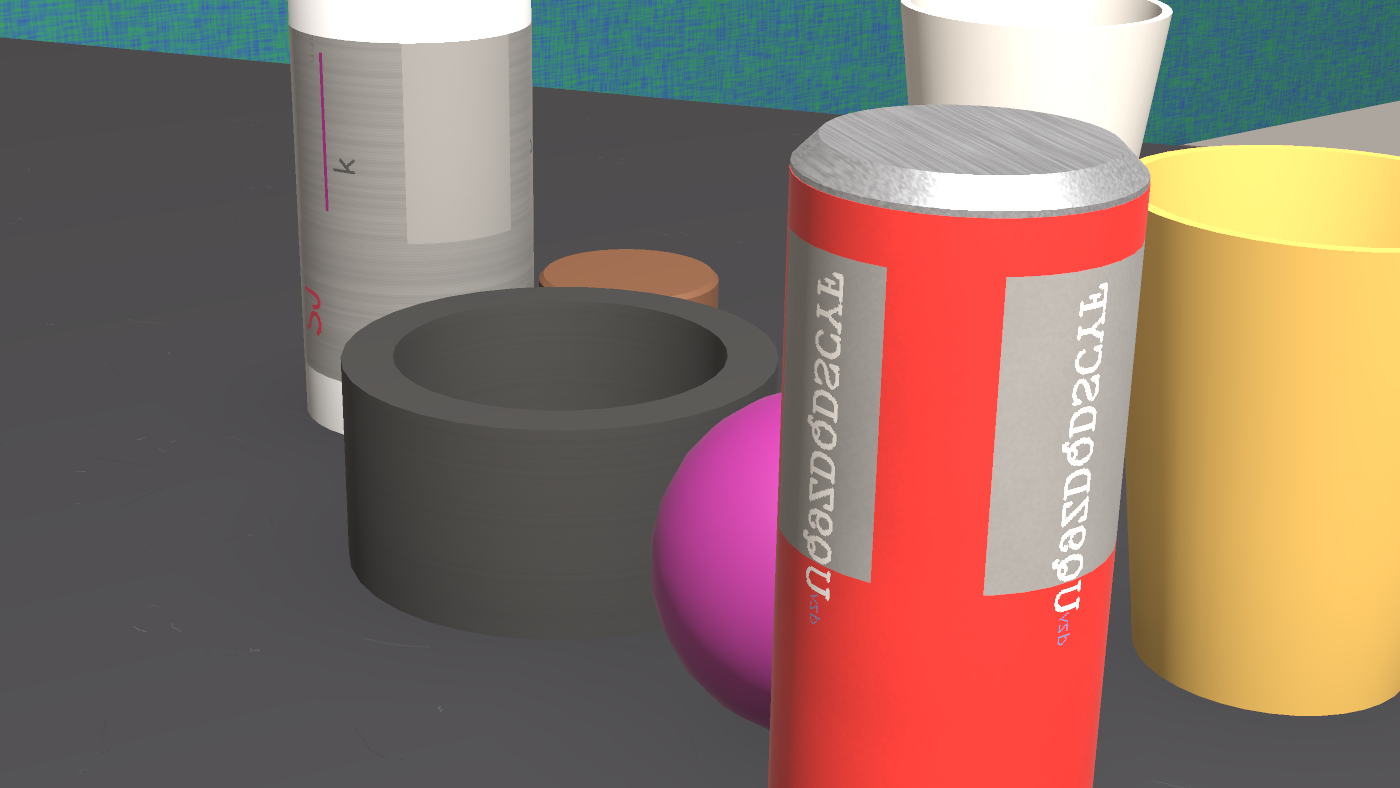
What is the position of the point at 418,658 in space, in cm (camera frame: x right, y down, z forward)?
(-5.9, 5.5, 43.9)

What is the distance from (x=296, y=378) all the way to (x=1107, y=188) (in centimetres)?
35.0

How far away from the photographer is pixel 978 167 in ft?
0.96

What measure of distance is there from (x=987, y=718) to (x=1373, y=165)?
0.631 ft

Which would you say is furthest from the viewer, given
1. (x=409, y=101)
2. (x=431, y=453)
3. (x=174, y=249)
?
(x=174, y=249)

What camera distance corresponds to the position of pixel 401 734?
409 mm

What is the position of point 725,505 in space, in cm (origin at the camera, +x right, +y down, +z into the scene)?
(0.5, 2.0, 38.2)

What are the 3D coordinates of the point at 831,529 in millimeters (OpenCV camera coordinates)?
(20, 20, 312)

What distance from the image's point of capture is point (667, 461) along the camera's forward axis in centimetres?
44.2

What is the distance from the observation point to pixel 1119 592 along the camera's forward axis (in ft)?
1.56

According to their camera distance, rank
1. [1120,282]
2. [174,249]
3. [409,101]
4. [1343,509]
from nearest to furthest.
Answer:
[1120,282] → [1343,509] → [409,101] → [174,249]

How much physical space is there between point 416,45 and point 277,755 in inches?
7.63

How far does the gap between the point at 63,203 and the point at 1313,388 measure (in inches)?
20.40

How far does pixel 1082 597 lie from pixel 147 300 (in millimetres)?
422

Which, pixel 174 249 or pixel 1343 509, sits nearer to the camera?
pixel 1343 509

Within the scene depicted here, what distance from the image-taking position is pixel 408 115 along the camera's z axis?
52.3cm

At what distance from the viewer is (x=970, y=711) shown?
31.3 centimetres

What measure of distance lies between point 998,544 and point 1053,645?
21 mm

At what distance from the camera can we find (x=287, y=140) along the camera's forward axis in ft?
2.84

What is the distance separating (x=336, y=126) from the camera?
528 mm

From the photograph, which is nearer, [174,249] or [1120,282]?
[1120,282]

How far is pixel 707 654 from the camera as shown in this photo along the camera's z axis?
38.8 centimetres
